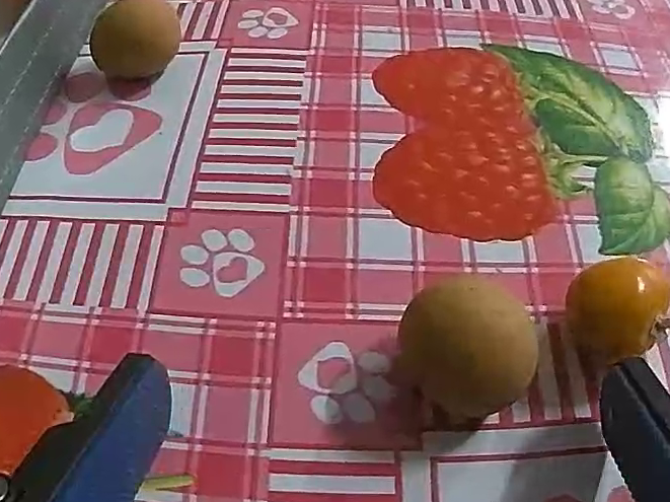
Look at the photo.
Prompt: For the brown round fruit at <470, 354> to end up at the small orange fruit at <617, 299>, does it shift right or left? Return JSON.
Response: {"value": "right"}

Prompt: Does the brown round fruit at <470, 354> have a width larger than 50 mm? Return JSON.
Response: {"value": false}

